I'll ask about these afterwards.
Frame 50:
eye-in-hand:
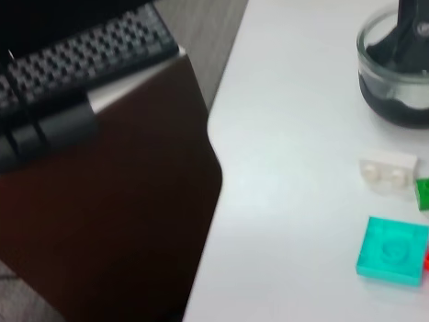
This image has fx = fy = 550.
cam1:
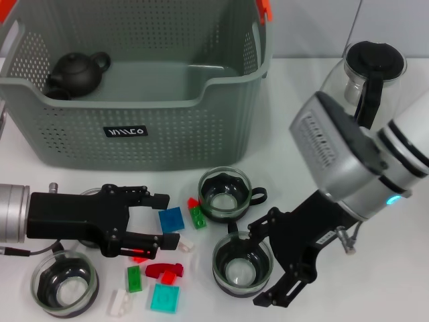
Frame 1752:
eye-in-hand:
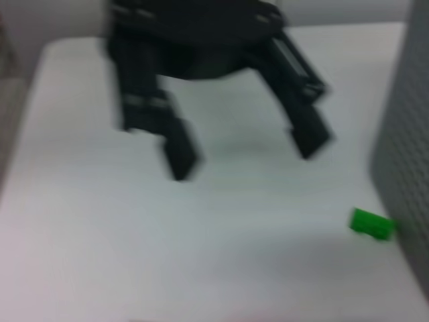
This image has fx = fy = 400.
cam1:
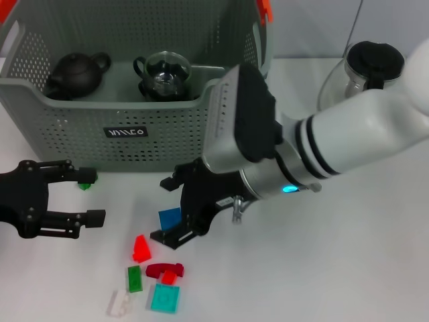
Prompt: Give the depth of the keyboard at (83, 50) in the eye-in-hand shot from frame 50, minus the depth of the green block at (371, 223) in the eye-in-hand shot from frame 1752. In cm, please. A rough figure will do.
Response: 44 centimeters

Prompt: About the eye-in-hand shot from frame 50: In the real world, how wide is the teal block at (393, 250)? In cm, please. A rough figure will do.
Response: about 3 centimeters

